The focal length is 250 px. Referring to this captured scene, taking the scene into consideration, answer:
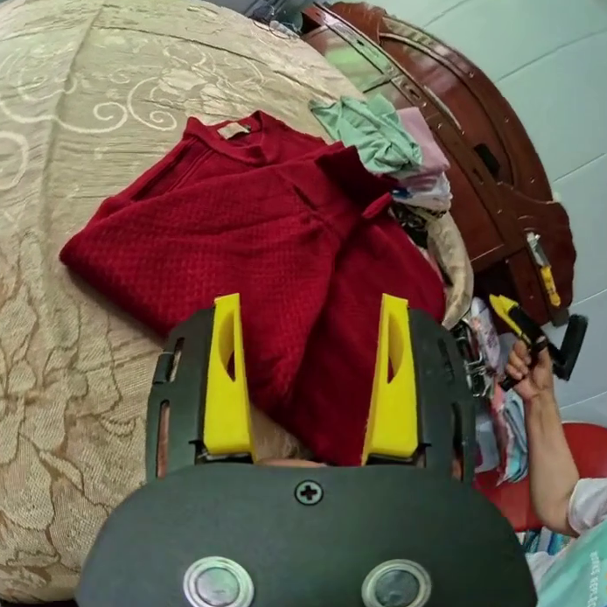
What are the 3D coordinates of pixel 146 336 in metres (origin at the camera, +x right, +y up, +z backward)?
(-0.119, -0.025, -0.165)

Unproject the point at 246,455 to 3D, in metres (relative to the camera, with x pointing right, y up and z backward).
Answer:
(-0.017, -0.043, -0.062)

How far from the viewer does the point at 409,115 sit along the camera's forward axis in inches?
23.08

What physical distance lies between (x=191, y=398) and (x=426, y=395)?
3.03 inches

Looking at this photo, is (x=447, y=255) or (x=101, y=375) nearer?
(x=101, y=375)

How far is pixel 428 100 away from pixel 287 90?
0.734 m

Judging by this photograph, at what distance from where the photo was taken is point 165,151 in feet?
0.783

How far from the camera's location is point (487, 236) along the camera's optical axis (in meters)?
0.819

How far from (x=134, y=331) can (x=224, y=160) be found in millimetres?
213

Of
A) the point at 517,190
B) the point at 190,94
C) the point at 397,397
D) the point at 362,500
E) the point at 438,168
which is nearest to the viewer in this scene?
the point at 362,500

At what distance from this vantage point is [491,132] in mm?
763

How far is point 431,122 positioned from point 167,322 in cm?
123.4

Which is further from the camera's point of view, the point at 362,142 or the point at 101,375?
the point at 362,142

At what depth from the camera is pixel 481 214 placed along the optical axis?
813 mm

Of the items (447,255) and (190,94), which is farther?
(447,255)

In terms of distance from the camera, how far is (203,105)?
0.310 meters

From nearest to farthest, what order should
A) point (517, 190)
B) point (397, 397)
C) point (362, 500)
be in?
point (362, 500)
point (397, 397)
point (517, 190)

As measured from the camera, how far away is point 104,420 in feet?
0.400

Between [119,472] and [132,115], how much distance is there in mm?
386

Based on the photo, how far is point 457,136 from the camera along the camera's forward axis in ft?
2.589

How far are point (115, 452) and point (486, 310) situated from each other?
1.174m

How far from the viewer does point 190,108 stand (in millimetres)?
289

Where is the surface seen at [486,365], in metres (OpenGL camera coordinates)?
(0.700, -0.238, -0.773)
